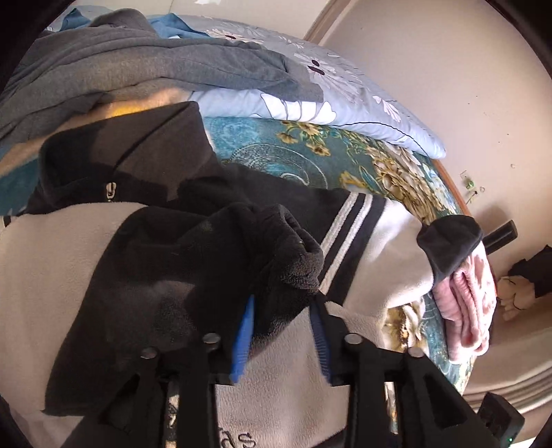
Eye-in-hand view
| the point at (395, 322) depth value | 22 centimetres |
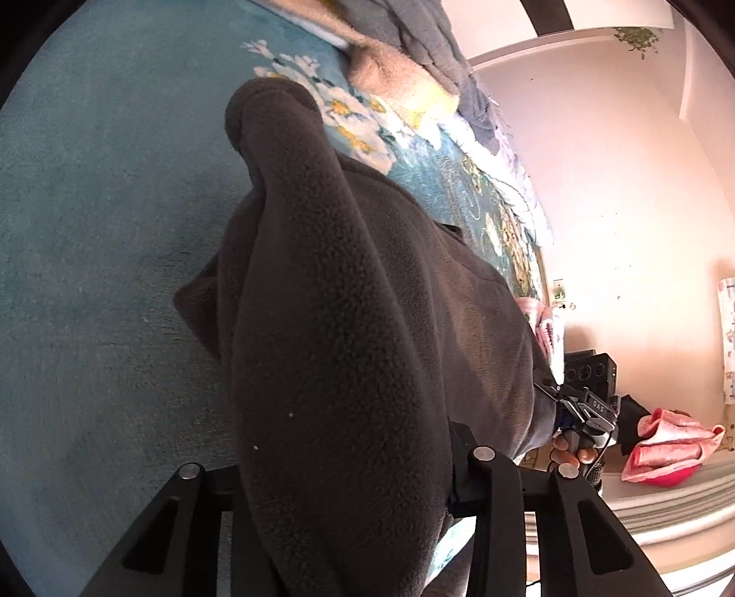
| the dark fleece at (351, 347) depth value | 6 centimetres |
